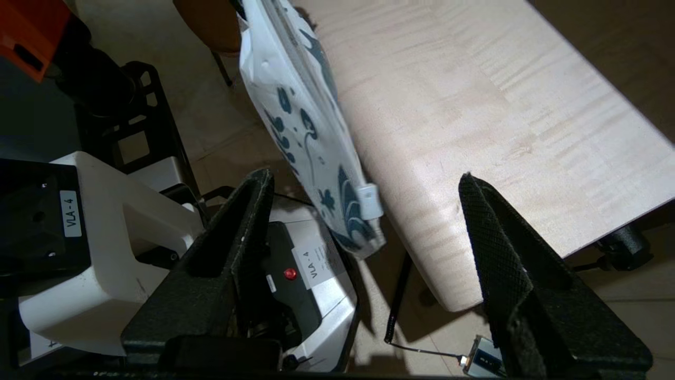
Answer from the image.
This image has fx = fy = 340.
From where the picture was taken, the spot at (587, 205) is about 0.26 metres away.
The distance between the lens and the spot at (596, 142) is 0.27 metres.
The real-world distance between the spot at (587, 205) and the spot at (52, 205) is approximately 0.41 metres.
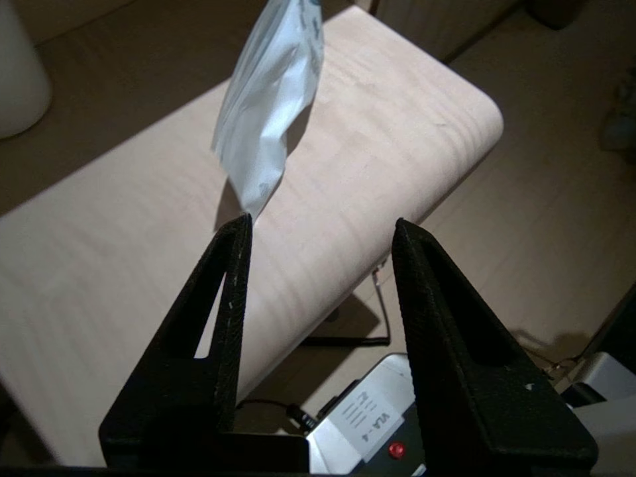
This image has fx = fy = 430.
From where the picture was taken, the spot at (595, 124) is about 1.53 metres away.
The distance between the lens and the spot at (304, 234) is 0.33 metres.
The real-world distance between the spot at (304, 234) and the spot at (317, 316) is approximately 0.06 metres.
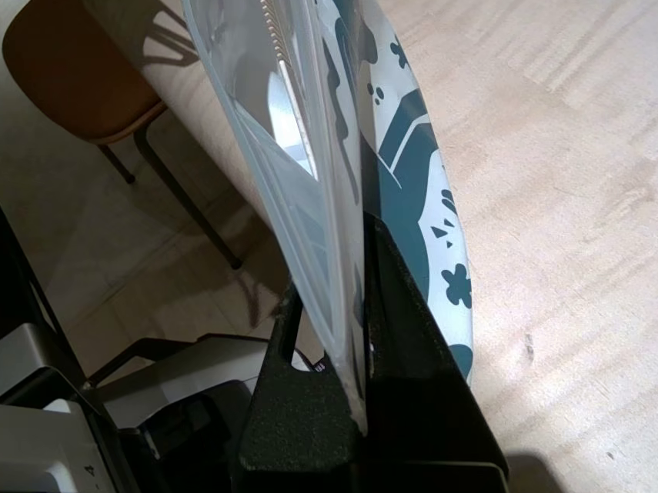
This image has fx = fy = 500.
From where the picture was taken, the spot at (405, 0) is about 0.26 metres away.
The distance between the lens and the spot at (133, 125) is 0.71 metres.
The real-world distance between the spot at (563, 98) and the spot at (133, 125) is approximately 0.64 metres.
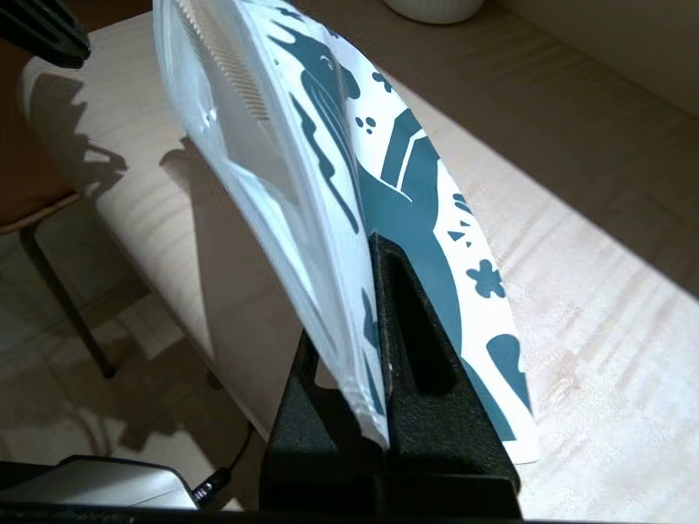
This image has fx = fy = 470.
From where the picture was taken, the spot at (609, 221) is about 0.29 metres away.
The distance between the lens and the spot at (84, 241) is 1.17 metres.
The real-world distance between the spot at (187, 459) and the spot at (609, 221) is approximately 0.89 metres.
